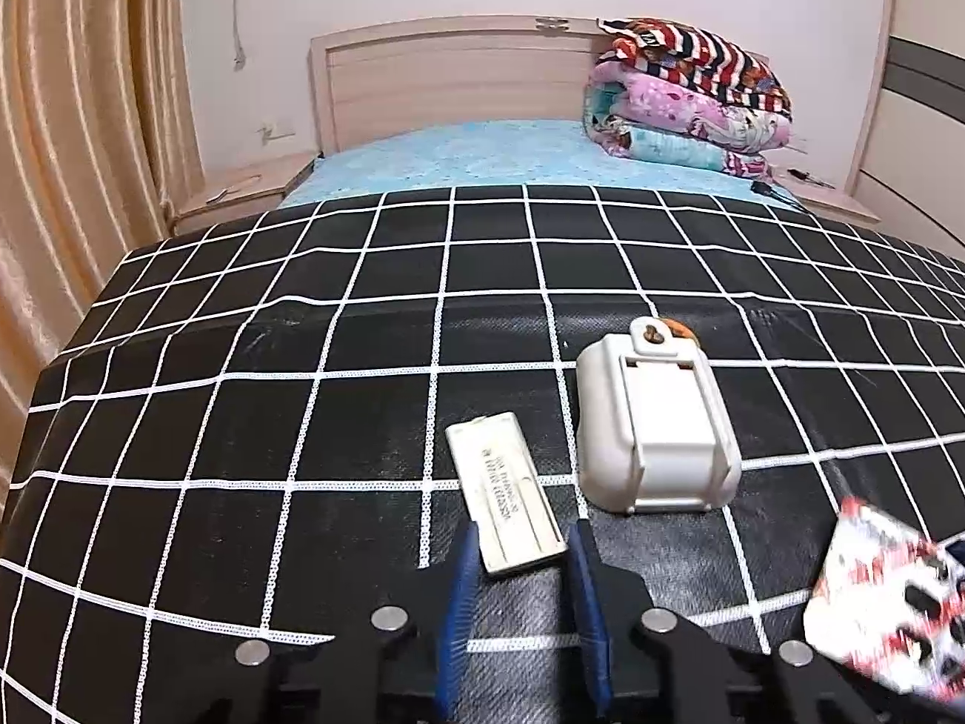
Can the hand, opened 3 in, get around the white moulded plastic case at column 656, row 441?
yep
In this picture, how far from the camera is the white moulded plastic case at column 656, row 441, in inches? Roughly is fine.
5
